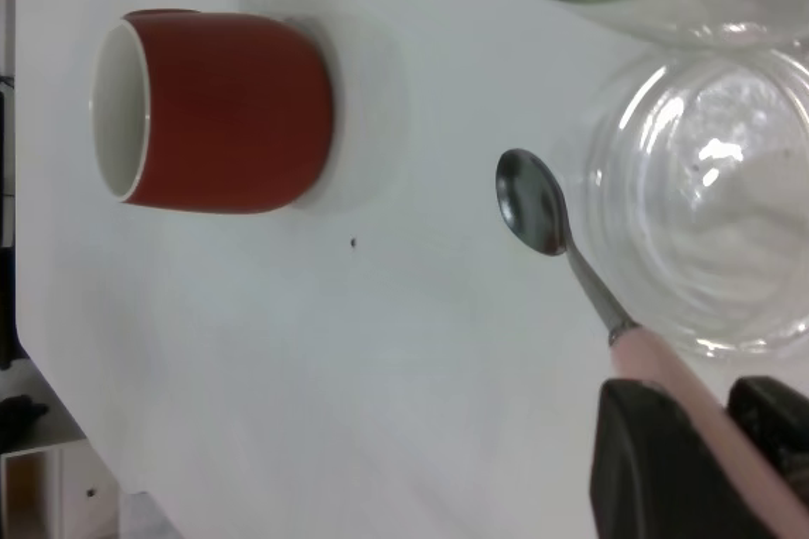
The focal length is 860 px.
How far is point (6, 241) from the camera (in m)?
1.451
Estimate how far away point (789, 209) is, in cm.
21.4
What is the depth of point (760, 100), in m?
0.219
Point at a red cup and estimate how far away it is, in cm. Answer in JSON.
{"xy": [220, 114], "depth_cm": 35.4}
